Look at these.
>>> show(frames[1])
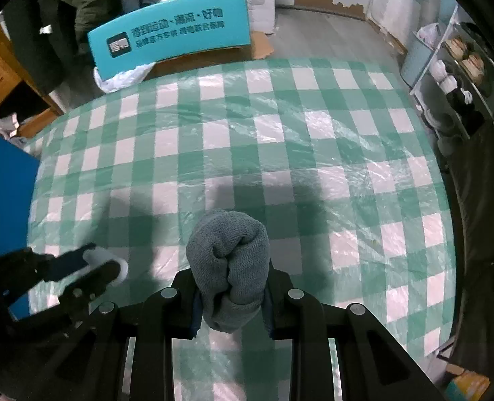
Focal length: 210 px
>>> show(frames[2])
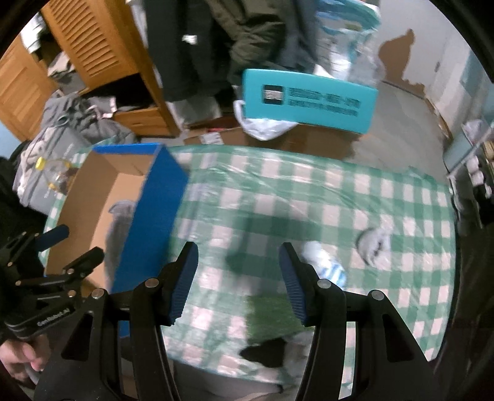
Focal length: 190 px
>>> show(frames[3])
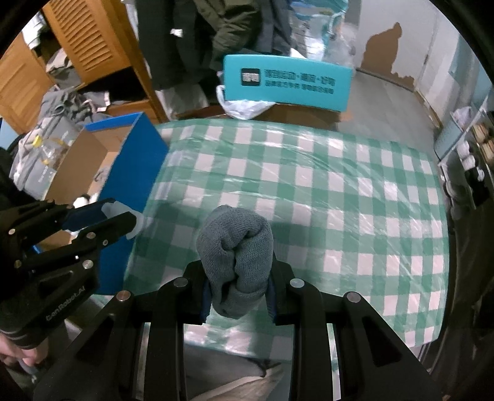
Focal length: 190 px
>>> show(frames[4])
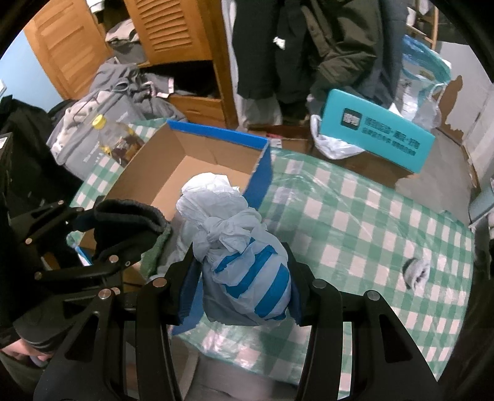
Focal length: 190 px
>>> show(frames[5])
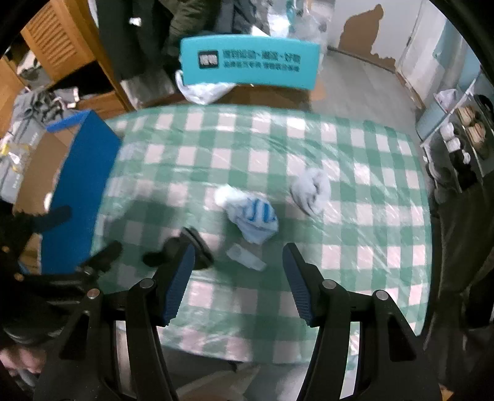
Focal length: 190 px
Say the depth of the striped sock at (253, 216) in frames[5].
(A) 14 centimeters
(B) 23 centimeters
(B)
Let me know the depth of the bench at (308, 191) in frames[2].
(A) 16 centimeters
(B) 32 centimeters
(B)
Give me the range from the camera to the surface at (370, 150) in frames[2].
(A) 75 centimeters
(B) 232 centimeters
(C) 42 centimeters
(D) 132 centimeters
(A)
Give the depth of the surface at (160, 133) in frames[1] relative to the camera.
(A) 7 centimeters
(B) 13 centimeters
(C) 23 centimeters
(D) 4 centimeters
(C)
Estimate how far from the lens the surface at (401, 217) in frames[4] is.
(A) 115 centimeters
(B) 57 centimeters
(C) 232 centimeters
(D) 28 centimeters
(D)
